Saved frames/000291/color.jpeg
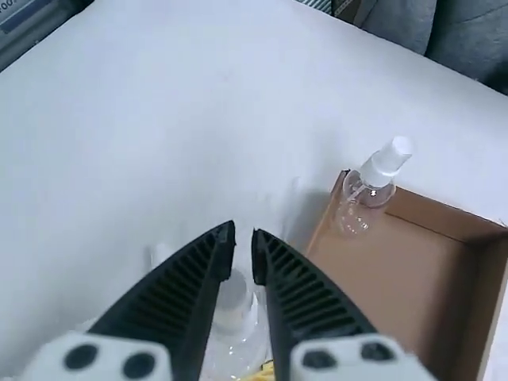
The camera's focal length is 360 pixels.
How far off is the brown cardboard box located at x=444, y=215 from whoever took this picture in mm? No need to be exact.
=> Close to 319 mm.
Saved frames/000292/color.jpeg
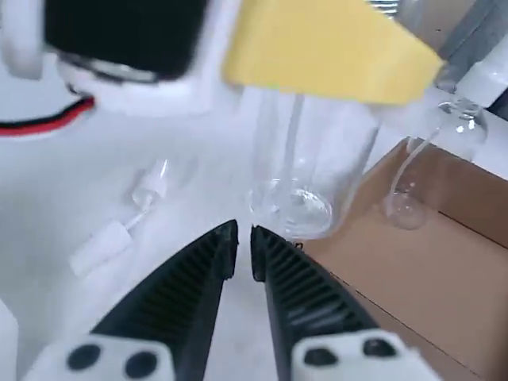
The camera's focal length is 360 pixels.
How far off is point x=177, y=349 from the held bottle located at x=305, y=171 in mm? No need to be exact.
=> About 296 mm, straight-line.
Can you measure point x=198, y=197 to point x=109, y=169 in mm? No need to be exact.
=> 90 mm or so.
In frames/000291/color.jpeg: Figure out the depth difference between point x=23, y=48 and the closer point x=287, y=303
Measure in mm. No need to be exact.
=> Something like 462 mm.
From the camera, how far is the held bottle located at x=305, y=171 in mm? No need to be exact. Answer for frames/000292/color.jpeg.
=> The camera is 363 mm from the held bottle located at x=305, y=171.
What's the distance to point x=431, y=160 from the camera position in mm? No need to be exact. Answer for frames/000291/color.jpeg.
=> I'd estimate 391 mm.
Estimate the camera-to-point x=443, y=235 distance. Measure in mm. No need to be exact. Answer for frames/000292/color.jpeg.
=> Depth: 302 mm.
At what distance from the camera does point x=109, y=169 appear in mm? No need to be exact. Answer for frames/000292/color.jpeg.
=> 339 mm.
